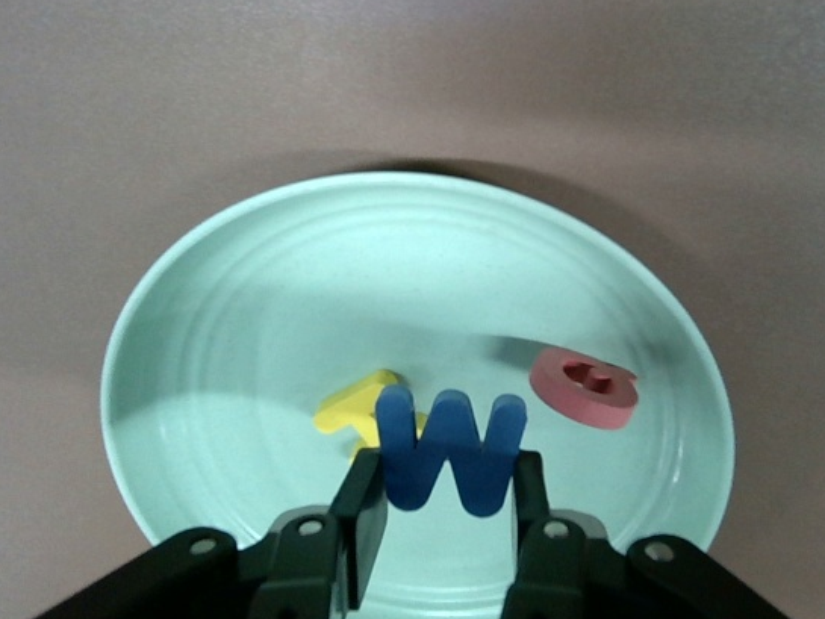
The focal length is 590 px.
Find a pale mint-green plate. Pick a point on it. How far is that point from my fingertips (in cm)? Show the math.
Where the fingertips would meet: pixel (447, 500), depth: about 16.4 cm
Pale mint-green plate: pixel (326, 280), depth: about 18.6 cm
Ahead = object depth - fingertip depth = 18.6 - 16.4 = 2.2 cm
Right of the fingertips: about -4.0 cm
Down from the fingertips: about -6.2 cm
Distance = sqrt(ahead^2 + right^2 + down^2) = sqrt(2.2^2 + (-4.0)^2 + (-6.2)^2) = 7.7 cm
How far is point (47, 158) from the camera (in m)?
0.178
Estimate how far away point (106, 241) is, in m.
0.188
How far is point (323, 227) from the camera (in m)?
0.174
